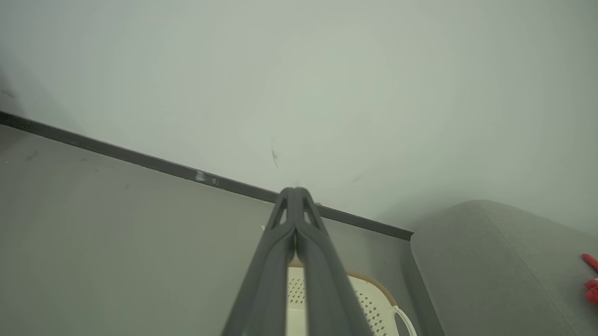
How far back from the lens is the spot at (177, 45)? 0.454 m.
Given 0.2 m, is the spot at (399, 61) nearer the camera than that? No.
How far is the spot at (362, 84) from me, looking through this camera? 0.493 m.
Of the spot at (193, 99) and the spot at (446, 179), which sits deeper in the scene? The spot at (446, 179).
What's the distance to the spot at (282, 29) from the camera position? 0.432 m.
